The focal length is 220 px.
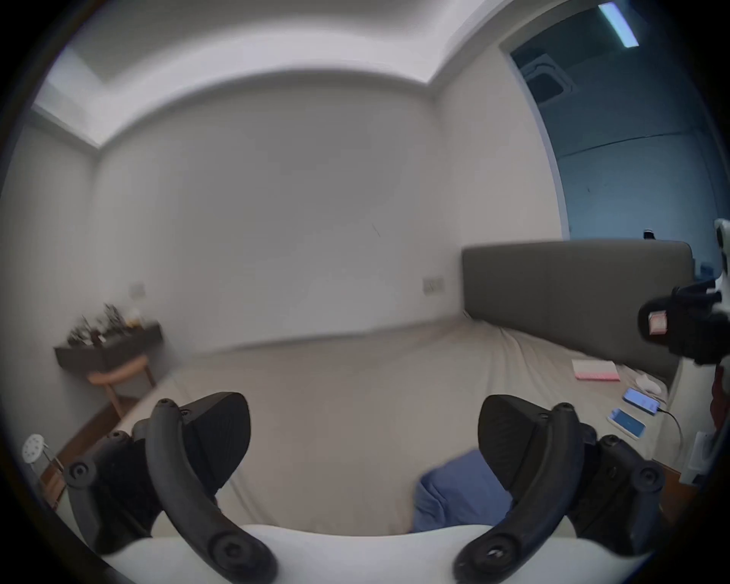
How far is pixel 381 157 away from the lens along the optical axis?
132.1cm

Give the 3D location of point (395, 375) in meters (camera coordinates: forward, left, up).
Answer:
(0.843, -0.125, -0.337)

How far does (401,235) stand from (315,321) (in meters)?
0.805

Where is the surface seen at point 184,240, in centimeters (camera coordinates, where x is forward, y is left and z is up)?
(106.0, 118.5, 34.7)

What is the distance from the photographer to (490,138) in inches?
39.78

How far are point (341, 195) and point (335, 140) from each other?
42.8 centimetres

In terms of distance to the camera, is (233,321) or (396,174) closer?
(233,321)

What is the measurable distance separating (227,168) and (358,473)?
1667 mm

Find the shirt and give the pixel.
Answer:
(455, 498)

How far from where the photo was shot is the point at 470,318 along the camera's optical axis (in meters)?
1.435

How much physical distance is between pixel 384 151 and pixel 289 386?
155.4 centimetres

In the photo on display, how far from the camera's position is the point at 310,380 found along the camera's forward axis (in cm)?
85.5

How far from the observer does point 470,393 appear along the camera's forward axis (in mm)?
633

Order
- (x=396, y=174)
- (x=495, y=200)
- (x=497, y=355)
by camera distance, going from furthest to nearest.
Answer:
(x=396, y=174), (x=495, y=200), (x=497, y=355)

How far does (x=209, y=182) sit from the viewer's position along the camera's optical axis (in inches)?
41.47

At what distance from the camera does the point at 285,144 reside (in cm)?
114.9

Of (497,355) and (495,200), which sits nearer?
(497,355)

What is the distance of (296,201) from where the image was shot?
4.023 ft
